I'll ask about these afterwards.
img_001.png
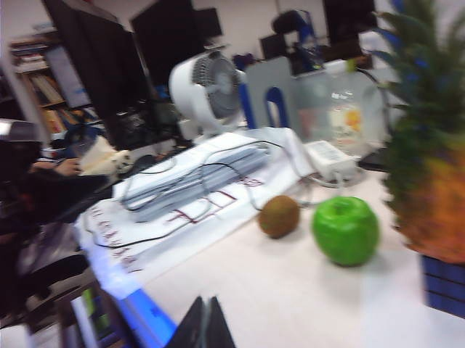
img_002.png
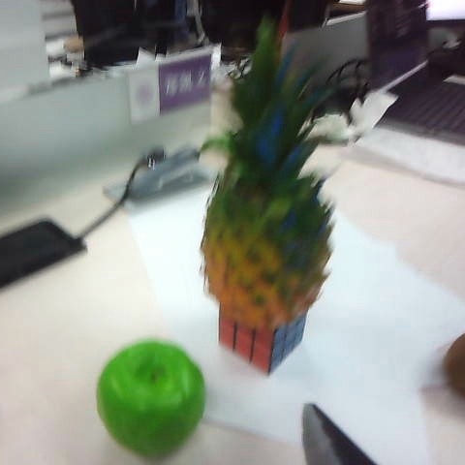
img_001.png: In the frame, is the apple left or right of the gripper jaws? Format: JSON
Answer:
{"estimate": "right"}
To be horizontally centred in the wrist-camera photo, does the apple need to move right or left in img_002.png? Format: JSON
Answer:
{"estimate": "right"}
